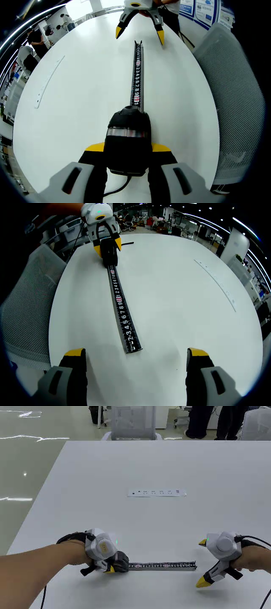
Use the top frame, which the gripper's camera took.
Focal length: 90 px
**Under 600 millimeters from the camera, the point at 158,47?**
yes

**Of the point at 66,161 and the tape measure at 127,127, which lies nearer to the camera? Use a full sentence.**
Of the tape measure at 127,127 and the point at 66,161, the one nearer the lens is the tape measure at 127,127.

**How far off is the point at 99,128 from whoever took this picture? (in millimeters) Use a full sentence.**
The camera sees the point at 99,128 at a depth of 157 millimeters.

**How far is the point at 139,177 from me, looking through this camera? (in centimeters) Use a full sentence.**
The z-distance from the camera to the point at 139,177 is 11.4 centimeters.

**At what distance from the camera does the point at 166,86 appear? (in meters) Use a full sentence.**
The range from the camera to the point at 166,86 is 0.183 meters.

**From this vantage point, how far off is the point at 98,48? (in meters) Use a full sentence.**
The z-distance from the camera to the point at 98,48 is 0.283 meters.

